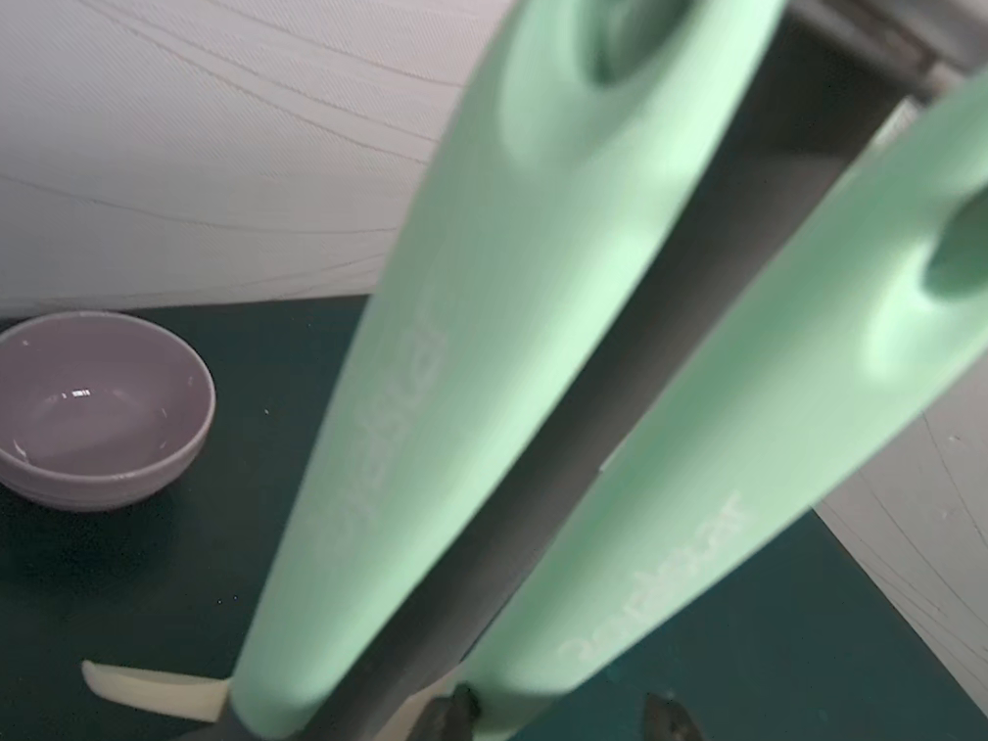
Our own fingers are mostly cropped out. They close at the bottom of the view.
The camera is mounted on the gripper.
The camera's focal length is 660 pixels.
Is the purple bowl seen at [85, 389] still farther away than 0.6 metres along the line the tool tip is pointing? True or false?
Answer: false
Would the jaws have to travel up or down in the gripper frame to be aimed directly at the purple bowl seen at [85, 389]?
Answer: down
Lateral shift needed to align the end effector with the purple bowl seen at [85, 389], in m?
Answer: 0.28 metres to the left
